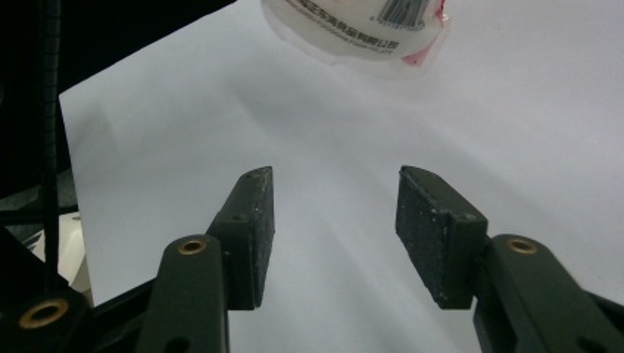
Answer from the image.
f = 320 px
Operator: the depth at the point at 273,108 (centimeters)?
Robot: 25.6 cm
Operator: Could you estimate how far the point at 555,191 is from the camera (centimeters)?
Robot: 16.7 cm
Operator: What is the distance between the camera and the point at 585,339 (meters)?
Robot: 0.047 m
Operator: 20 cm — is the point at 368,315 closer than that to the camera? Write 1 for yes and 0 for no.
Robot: 1
